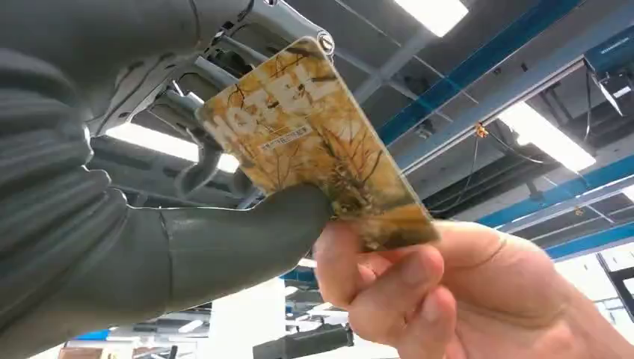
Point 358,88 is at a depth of 232.4 centimetres.
